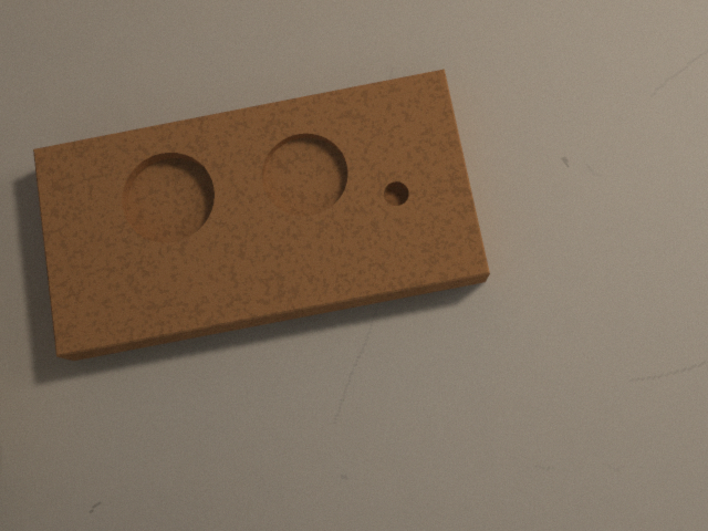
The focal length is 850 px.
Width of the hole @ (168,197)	3 centimeters
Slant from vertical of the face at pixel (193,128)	90 deg
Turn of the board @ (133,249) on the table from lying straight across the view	10 deg
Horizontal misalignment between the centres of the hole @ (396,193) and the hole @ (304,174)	3 centimeters
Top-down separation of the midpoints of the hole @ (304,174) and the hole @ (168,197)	4 centimeters
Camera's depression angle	78 deg
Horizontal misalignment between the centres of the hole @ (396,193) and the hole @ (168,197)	7 centimeters
